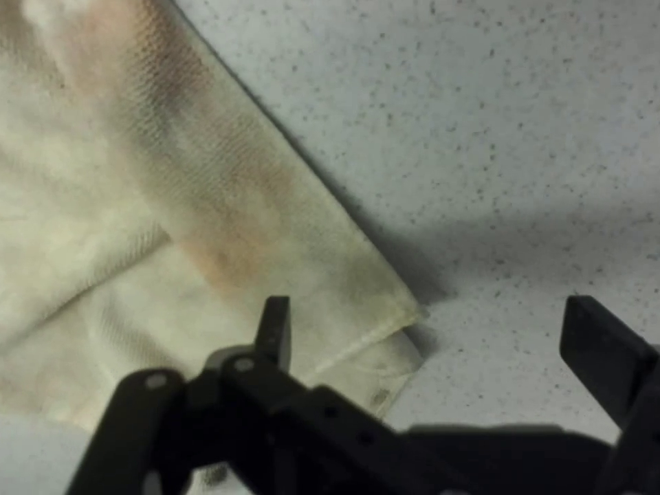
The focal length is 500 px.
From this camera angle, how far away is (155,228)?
20.7 cm

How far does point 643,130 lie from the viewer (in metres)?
0.169

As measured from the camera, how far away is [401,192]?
7.52 inches

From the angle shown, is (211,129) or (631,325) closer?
(211,129)

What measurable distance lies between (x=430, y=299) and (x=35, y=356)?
204mm

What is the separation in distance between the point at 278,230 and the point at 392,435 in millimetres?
128

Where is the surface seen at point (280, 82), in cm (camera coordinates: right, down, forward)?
(-1.7, -5.6, 17.2)

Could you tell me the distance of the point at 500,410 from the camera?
25.8 cm

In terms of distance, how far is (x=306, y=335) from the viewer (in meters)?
0.222

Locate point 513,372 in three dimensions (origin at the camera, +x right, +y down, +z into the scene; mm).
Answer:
(88, 59, 241)

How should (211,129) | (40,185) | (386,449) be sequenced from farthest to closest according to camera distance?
(40,185) → (211,129) → (386,449)

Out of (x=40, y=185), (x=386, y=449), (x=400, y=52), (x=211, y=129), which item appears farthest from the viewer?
(x=40, y=185)

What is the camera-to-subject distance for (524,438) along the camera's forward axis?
0.094m

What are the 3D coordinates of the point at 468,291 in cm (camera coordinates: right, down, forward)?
(5.9, 1.9, 21.5)

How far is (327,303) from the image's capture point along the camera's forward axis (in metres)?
0.213

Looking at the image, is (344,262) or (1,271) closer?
(344,262)

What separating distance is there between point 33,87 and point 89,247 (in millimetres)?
67

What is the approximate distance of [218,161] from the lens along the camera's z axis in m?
0.189

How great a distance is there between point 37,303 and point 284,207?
132 mm

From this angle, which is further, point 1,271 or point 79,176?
point 1,271

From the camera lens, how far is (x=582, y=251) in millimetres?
199

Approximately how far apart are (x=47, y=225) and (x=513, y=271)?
19.6 cm

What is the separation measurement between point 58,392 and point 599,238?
0.903 feet
